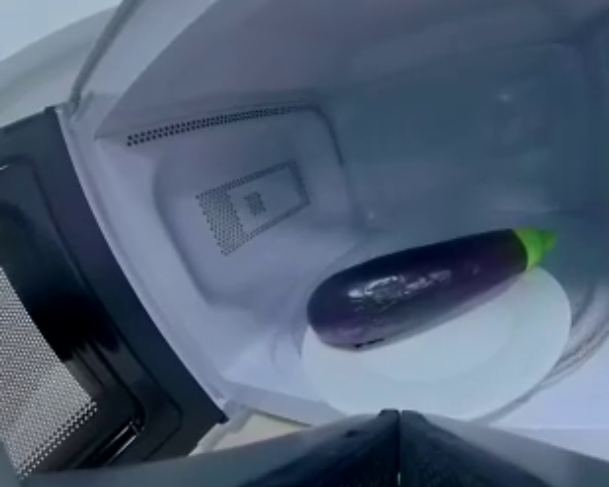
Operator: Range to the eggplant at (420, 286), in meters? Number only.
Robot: 0.157
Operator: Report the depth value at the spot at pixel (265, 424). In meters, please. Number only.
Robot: 0.211
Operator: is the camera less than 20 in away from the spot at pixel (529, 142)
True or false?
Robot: True
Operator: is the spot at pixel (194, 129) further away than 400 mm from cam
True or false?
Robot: False
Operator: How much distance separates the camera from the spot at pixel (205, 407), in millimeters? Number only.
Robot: 220
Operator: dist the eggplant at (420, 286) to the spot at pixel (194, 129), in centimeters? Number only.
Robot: 19.6
